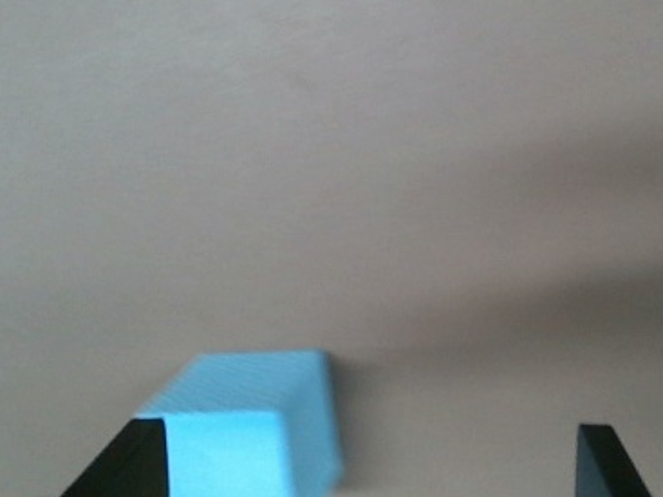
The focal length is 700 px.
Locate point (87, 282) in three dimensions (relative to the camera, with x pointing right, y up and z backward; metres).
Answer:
(-0.113, -0.015, -0.349)

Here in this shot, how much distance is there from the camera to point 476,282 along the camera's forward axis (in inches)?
11.82

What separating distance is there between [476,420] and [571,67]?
0.160m

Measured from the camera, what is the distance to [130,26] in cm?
31.1

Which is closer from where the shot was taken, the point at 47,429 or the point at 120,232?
the point at 120,232

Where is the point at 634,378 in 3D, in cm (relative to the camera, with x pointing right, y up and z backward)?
(13.1, -5.6, -29.3)

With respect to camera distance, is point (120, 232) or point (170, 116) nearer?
point (170, 116)

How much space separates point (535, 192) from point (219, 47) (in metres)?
0.149

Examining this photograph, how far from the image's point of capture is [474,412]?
31.6 cm

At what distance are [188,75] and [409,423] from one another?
0.184 m

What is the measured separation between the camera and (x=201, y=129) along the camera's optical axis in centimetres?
31.5

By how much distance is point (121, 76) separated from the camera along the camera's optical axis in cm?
31.8

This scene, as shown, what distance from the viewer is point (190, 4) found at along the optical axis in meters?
0.301

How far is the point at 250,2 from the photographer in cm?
29.4

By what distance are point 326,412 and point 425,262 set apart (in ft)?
0.268

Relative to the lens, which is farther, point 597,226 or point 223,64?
point 223,64

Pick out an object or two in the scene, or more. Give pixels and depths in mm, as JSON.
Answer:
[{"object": "blue block", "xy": [248, 470], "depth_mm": 271}]

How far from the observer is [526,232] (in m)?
0.289
